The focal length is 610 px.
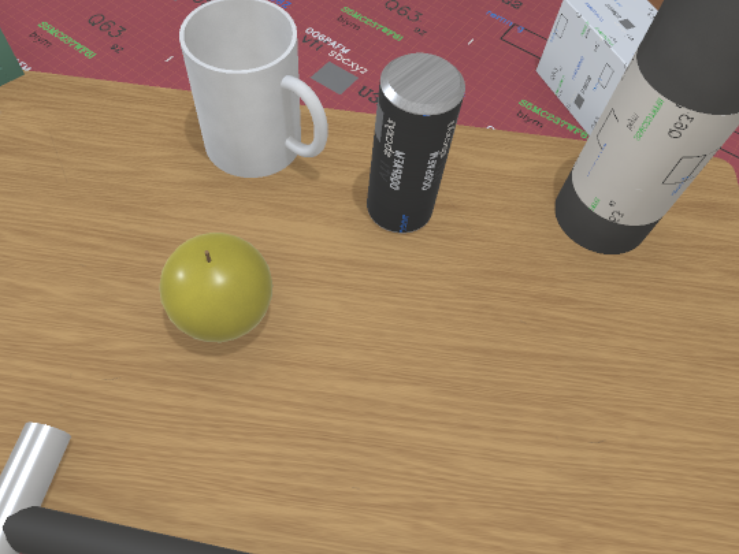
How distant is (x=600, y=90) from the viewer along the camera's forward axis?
0.51m

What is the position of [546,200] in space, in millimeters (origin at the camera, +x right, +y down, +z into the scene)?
(146, -63, 505)

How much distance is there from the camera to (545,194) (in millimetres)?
507

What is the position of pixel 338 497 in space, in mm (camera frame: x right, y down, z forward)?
(-19, 136, 375)

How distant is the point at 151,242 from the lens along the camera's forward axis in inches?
18.01

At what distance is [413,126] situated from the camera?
37.4 centimetres

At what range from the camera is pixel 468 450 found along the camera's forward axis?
0.40 m

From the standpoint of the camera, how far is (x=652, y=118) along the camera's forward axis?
1.215ft

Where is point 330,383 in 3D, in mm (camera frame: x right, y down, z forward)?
(-27, 72, 412)

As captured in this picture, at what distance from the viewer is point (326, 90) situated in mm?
551

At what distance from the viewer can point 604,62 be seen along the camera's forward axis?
19.61 inches

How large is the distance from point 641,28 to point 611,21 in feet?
0.08

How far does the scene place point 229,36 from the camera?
0.47 metres

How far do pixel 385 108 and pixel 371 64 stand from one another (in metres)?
0.22

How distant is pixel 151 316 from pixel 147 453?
3.79 inches
